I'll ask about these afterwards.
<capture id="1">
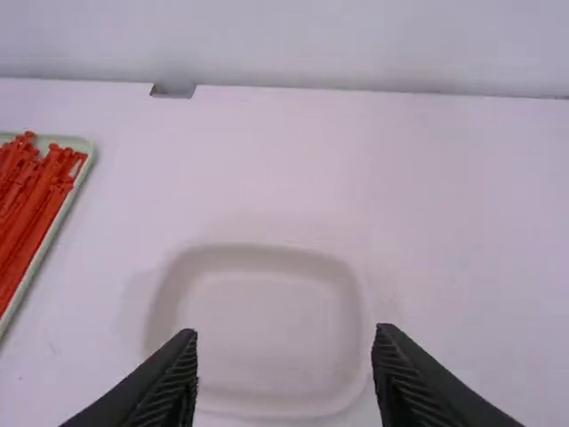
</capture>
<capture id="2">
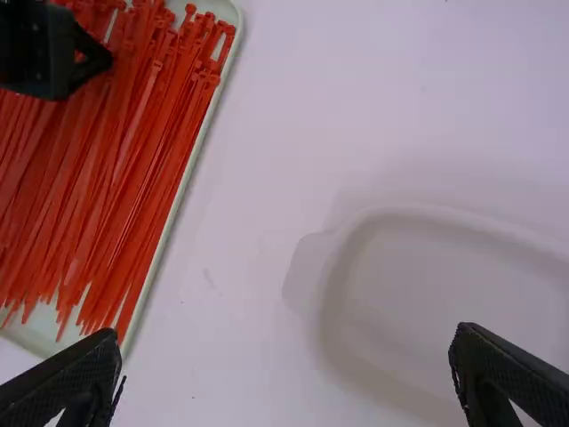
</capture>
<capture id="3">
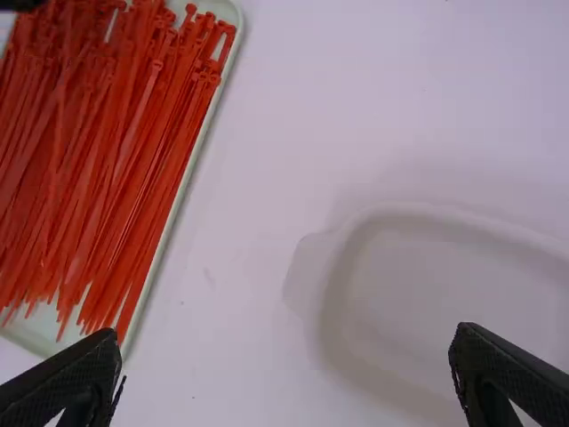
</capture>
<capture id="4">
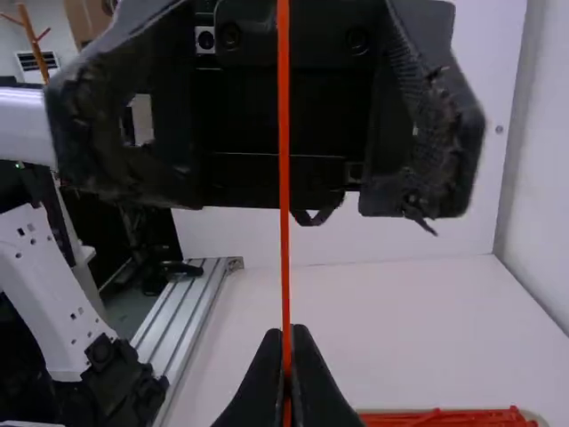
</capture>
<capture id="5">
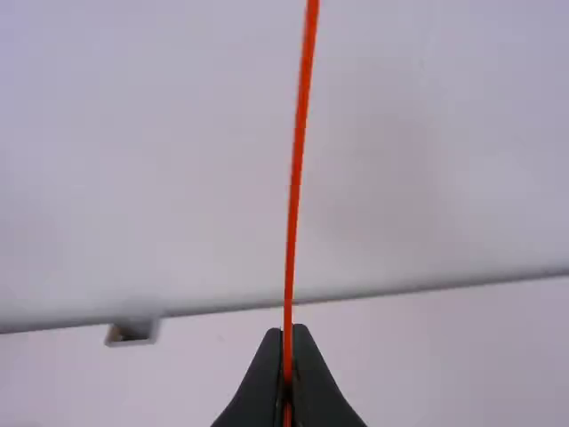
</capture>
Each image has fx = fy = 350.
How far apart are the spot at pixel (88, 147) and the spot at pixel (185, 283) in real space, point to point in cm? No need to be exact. 19 centimetres.
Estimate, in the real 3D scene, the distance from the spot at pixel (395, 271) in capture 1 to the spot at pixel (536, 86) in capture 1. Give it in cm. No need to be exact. 35 centimetres.
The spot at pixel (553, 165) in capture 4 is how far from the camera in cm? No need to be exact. 65 centimetres.
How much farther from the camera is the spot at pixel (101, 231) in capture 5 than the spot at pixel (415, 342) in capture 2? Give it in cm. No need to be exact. 9 centimetres.
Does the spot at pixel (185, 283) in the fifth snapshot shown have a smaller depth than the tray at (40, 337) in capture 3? No.
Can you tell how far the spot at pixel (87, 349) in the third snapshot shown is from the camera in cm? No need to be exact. 8 centimetres.
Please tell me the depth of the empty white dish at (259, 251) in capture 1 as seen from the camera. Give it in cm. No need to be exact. 34 centimetres.
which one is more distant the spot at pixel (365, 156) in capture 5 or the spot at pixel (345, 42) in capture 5 The spot at pixel (365, 156) in capture 5.
